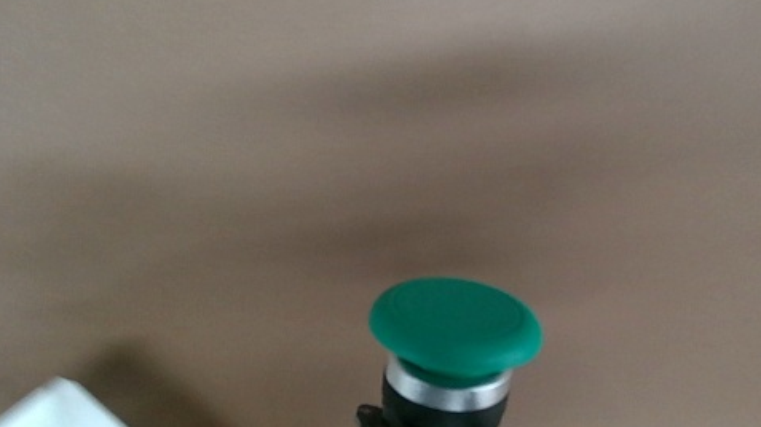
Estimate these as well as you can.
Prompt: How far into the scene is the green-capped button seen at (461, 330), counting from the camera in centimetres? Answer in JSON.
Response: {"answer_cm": 13.6}

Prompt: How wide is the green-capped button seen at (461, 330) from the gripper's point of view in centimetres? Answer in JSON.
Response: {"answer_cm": 3.8}

